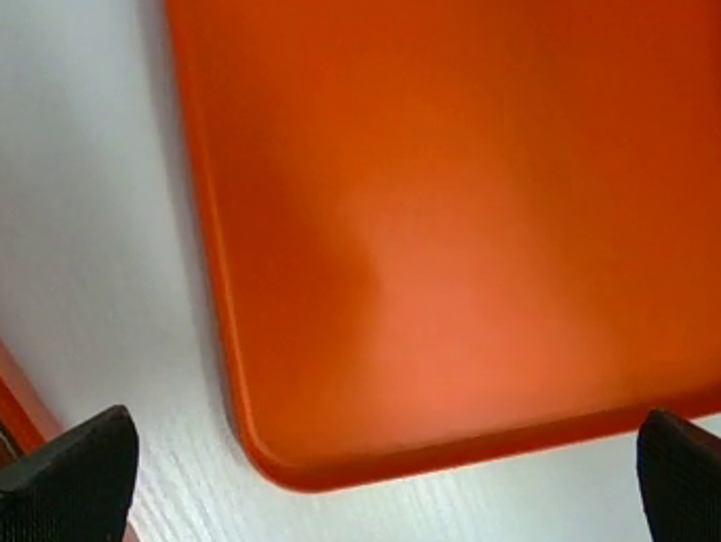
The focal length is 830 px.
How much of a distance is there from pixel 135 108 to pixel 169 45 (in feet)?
0.07

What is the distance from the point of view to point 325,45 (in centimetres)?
24.9

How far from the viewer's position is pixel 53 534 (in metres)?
0.11

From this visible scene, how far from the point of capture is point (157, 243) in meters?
0.24

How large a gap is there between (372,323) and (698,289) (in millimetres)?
117

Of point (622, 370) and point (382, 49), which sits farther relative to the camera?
point (622, 370)

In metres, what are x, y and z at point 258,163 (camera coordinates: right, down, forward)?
(-0.029, -0.031, 0.246)

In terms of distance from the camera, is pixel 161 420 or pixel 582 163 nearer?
pixel 161 420

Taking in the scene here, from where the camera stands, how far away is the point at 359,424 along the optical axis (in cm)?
26.2

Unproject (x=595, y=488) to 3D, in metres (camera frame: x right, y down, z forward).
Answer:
(0.089, 0.082, 0.303)

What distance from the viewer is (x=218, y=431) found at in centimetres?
24.7

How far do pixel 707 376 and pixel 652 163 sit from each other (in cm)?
8.0

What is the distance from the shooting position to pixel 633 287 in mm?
281

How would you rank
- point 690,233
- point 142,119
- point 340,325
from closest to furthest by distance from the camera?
point 142,119, point 340,325, point 690,233

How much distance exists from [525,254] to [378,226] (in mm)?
51

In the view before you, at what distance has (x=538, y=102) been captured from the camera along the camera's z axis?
0.874 ft

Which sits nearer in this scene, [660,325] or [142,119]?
[142,119]

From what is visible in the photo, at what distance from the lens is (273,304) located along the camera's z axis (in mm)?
250

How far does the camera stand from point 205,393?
9.66 inches

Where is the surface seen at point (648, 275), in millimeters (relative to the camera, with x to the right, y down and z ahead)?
(99, 2, 281)

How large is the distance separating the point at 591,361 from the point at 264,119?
137 mm

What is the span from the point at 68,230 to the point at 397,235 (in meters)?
0.10

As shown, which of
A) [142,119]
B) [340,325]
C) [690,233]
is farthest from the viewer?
[690,233]
